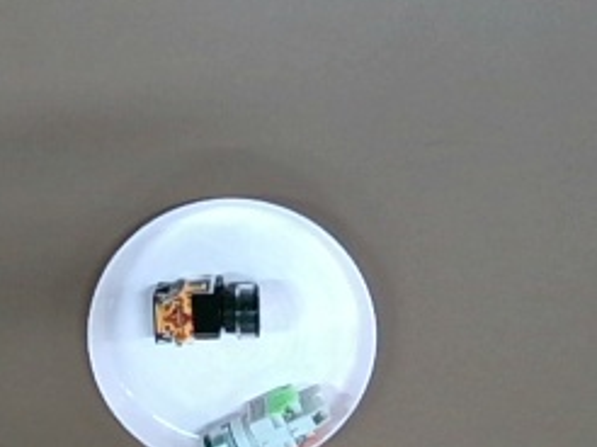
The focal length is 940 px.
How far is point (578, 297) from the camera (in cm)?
60.7
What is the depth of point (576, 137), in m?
0.588
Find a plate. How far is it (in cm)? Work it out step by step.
Position in the image: (168, 389)
Endpoints: (88, 337), (374, 337)
Apparent size = 374 - 88 = 286 px
Physical size ≈ 18.5 cm
Distance from the camera = focal length · physical size / apparent size = 940 · 18.5 / 286 = 60.8 cm
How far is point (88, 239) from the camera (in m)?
0.613
